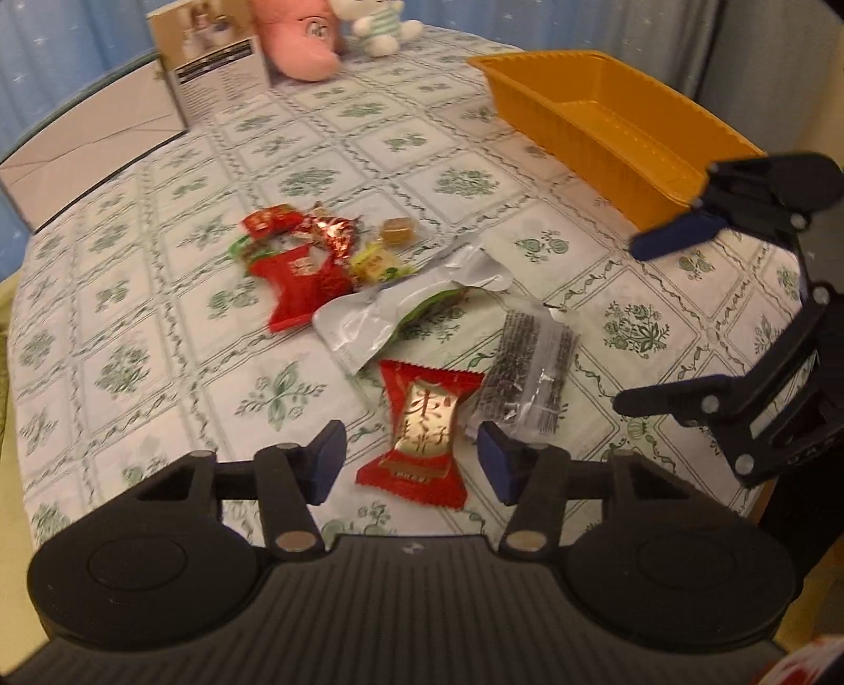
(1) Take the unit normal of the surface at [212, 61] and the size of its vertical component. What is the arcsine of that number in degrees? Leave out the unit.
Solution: 2
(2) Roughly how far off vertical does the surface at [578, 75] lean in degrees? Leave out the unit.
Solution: 16
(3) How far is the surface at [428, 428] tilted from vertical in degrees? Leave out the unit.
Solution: 81
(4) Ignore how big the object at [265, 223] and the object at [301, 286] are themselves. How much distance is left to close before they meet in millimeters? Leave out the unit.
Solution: 35
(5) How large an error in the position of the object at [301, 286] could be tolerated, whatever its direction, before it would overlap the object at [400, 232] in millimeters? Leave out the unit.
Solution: 45
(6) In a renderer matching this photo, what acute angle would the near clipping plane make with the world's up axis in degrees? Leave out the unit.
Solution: 59
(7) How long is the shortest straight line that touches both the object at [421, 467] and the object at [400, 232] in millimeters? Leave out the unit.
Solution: 102
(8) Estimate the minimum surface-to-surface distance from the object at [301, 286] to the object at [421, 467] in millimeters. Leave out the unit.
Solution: 57
